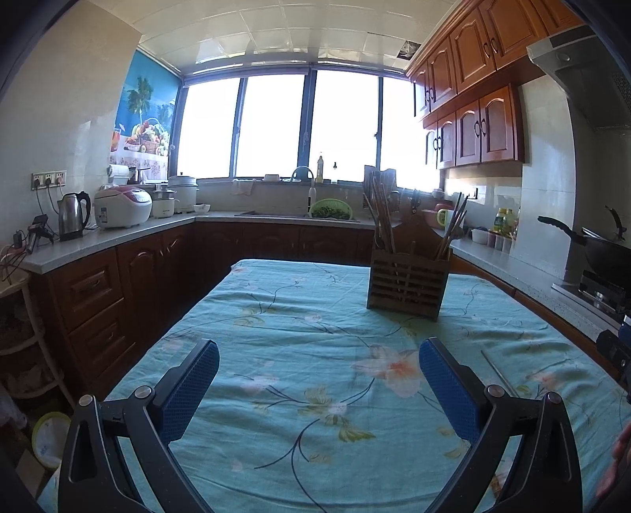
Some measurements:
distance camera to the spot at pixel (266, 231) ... 143.6 cm.
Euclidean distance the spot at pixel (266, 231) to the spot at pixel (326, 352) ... 122.2 cm.
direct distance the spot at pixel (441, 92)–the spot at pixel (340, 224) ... 119.1 cm.
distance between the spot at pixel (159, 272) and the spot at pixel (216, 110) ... 173.9 cm.
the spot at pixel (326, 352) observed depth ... 31.2 cm.
